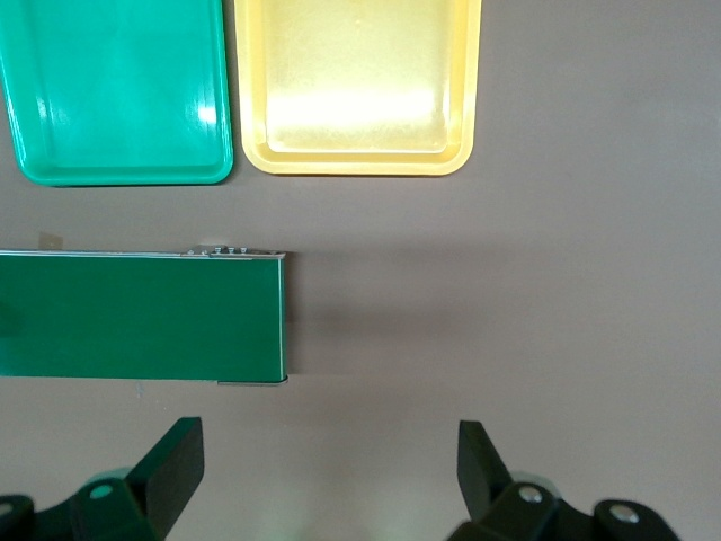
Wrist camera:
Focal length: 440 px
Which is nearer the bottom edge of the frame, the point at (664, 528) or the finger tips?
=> the point at (664, 528)
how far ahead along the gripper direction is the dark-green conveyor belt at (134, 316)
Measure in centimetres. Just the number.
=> 33.7
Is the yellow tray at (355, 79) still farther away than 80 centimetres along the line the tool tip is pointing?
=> no
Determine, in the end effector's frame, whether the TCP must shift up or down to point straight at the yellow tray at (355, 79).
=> up
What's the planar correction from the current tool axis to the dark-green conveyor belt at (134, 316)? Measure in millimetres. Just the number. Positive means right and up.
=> -249, -30
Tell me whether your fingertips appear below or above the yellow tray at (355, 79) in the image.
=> below
